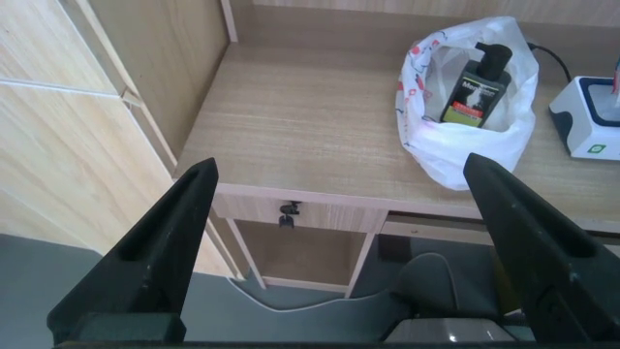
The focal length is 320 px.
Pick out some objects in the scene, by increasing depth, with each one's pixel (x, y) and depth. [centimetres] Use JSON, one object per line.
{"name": "wooden cabinet", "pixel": [100, 102], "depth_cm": 39.9}
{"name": "white electronic device", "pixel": [585, 115], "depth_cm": 46.2}
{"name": "white plastic bag", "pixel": [431, 68], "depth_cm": 58.7}

